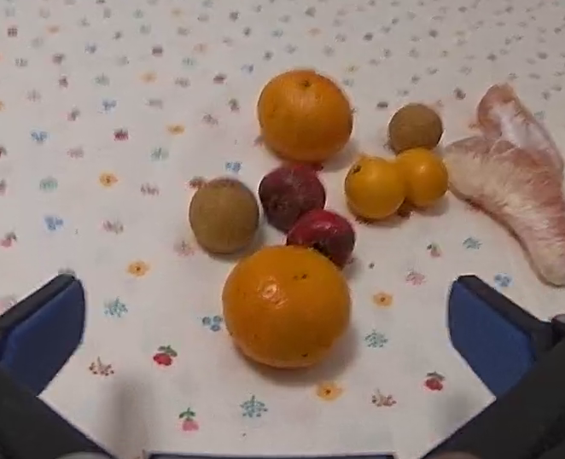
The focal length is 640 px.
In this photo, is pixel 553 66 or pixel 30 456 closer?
pixel 30 456

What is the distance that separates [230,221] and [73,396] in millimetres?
83

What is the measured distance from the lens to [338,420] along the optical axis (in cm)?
19.1

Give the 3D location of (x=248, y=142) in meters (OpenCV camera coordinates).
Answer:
(-0.015, -0.040, 0.290)

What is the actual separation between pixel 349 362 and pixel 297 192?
0.223 feet

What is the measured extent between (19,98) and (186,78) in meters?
0.088

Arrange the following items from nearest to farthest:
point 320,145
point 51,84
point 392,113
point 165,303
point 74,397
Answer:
point 74,397 → point 165,303 → point 320,145 → point 51,84 → point 392,113

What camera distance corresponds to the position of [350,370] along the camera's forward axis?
0.677 ft

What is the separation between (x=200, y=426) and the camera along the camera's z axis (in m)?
0.183

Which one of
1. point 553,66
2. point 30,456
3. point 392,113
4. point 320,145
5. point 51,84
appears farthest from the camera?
point 553,66

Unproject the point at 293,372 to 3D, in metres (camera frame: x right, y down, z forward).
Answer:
(0.003, 0.046, 0.203)

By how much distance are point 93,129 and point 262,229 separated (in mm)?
95

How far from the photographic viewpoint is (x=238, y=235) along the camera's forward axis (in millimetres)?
229

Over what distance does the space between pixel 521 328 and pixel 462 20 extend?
39.3cm

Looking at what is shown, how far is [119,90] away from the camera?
1.006 feet

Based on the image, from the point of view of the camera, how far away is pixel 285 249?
0.649 feet

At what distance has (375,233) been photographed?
10.17 inches

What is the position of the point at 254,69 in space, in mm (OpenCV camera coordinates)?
(-15, -88, 342)

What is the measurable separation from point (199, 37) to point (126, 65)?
58 millimetres

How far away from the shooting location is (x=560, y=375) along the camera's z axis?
0.084 meters

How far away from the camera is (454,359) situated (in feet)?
0.708

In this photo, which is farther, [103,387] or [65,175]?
[65,175]

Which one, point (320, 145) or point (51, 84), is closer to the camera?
point (320, 145)
